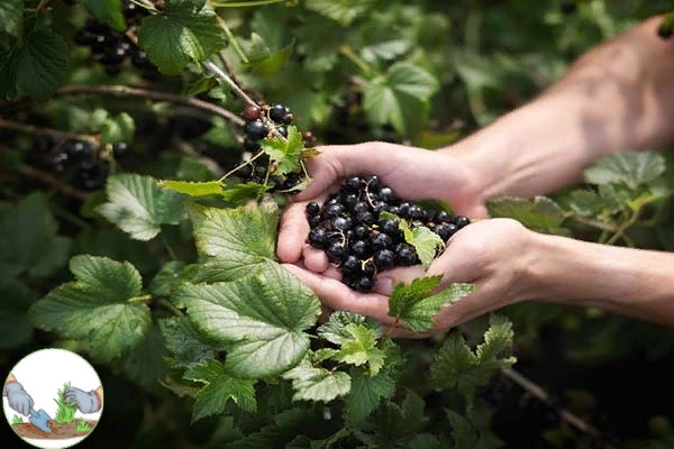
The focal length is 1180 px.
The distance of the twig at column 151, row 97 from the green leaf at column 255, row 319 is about 9.7 inches.
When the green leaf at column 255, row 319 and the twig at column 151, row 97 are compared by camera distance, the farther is the twig.
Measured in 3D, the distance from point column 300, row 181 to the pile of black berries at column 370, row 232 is 2.5 inches.
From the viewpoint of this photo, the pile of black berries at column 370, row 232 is 30.8 inches away.
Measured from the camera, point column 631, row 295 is 33.6 inches away.
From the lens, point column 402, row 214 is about 31.7 inches away.
